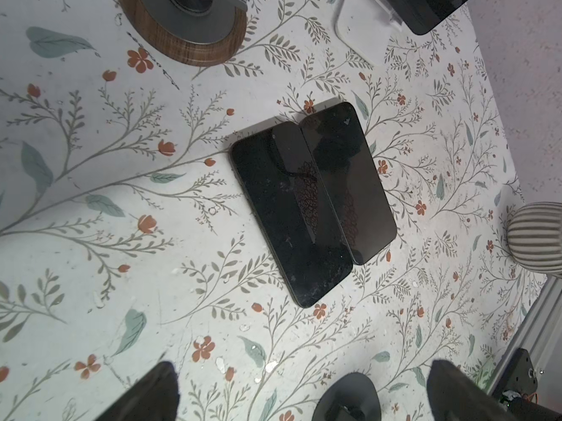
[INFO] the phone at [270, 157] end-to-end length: 14.5 cm.
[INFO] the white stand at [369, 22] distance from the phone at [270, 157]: 20.2 cm.
